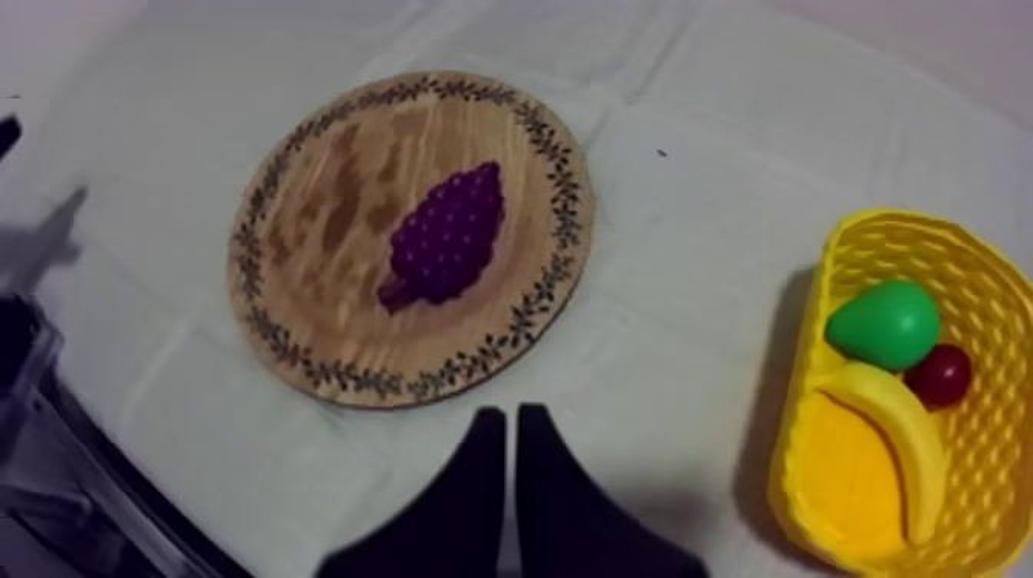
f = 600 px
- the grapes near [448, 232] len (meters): 0.123
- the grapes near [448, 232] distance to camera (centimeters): 40.4
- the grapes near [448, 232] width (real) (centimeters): 6.3
